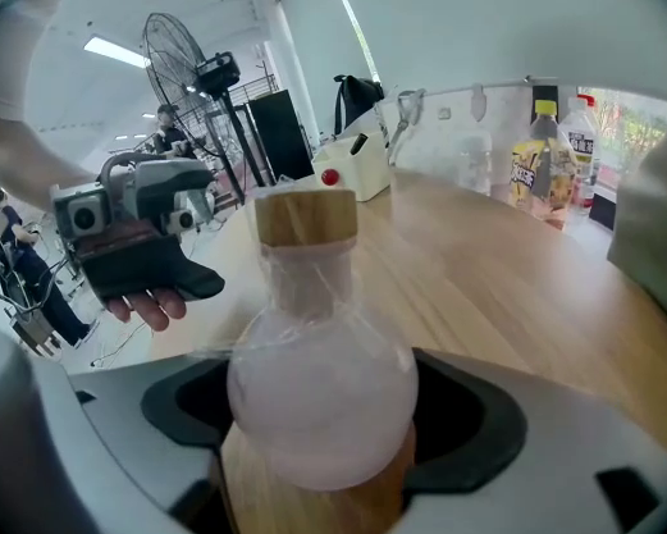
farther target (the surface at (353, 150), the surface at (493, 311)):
The surface at (353, 150).
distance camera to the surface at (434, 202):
273 millimeters.
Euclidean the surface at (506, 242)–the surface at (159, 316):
333 millimeters.
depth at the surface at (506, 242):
167 millimeters.
